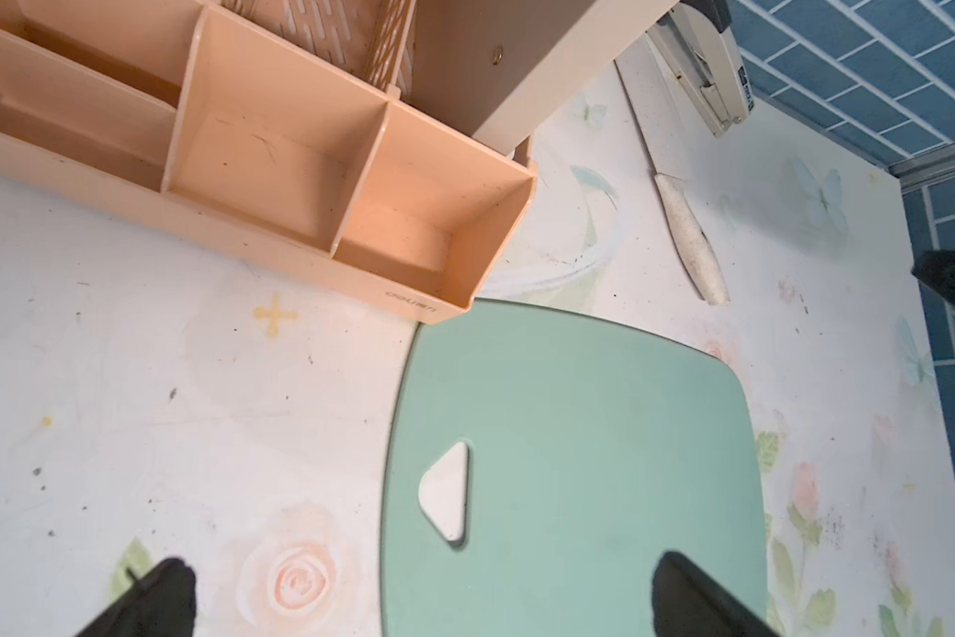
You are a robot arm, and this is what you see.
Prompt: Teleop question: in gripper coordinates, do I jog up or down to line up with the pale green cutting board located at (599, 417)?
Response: In the gripper frame, pointing straight at the pale green cutting board located at (599, 417) requires the gripper to move down.

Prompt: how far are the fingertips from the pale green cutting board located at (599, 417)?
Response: The pale green cutting board located at (599, 417) is 11.7 in away.

